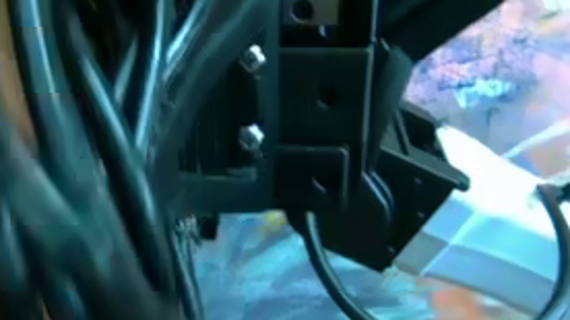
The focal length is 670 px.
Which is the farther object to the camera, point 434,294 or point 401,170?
point 434,294

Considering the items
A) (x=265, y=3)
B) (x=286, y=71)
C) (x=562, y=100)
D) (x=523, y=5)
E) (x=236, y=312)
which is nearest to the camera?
(x=265, y=3)

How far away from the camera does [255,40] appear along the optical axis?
169 mm

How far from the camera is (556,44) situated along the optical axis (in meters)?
0.932

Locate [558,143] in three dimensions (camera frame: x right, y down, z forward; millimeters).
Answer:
(364, -20, 1012)

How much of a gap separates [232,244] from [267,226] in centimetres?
6.7

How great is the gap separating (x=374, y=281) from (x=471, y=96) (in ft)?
1.133

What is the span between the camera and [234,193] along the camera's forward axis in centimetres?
18.5

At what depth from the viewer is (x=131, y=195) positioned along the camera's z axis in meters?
0.097

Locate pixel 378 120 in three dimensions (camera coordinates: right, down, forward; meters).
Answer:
(0.028, -0.012, 0.219)

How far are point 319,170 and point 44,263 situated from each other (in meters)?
0.127

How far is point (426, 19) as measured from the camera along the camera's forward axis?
0.265 m

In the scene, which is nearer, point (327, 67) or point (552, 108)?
point (327, 67)

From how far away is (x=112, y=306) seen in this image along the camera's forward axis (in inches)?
3.42

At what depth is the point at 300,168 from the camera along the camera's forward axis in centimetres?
20.4

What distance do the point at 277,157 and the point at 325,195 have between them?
0.018 meters

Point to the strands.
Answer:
[81,201]

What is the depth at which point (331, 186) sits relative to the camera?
8.08 inches
